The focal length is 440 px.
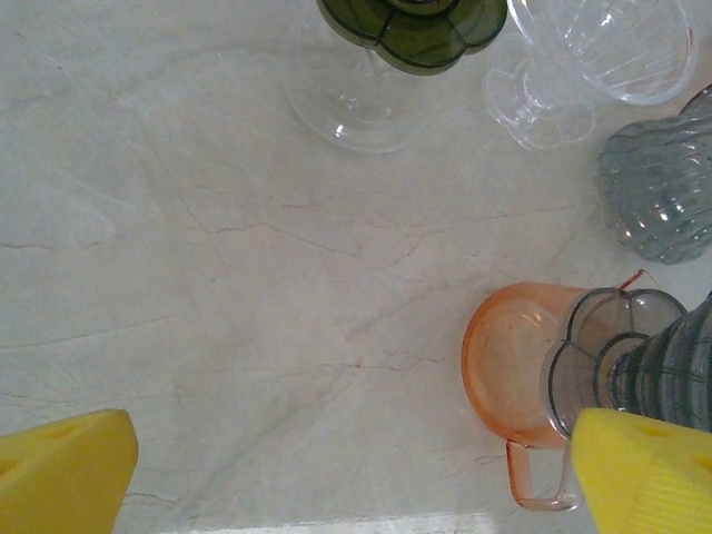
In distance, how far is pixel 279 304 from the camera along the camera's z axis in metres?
0.26

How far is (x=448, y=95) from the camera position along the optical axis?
31.2 cm

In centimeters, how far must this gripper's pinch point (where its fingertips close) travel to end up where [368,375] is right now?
17.4

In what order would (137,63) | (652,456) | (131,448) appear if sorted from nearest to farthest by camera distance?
(652,456) → (131,448) → (137,63)

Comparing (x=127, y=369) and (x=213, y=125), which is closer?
(x=127, y=369)

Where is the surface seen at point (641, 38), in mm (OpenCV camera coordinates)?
(187, -148, 277)

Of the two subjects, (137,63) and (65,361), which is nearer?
(65,361)

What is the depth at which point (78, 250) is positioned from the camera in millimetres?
237

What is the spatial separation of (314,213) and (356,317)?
0.230 ft

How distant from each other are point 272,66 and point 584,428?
0.27 meters

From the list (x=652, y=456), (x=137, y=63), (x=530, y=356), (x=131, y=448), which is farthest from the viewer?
(x=530, y=356)

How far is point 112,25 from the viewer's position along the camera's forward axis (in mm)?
262

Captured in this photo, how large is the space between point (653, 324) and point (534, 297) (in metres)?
0.10

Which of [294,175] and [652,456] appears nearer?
[652,456]

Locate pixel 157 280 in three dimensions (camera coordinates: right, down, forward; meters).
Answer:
(-0.108, 0.007, 0.244)

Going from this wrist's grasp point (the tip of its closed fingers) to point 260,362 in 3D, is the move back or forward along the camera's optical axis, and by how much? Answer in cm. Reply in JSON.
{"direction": "forward", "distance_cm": 15.8}

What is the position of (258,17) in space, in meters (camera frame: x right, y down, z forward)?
(-0.060, -0.166, 0.286)

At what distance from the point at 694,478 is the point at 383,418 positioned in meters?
0.21

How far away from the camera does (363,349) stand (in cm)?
26.6

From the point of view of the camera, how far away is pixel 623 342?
201 mm

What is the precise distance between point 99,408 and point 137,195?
0.12 metres

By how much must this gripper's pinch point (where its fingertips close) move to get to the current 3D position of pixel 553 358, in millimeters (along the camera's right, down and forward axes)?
(91, 5, 103)

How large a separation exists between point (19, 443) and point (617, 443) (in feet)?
0.34

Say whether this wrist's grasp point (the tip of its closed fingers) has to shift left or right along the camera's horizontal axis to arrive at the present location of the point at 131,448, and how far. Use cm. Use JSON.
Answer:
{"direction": "left", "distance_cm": 4.7}

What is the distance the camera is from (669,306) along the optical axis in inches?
8.24

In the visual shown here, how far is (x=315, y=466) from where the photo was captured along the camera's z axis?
248mm

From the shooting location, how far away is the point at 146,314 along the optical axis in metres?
0.24
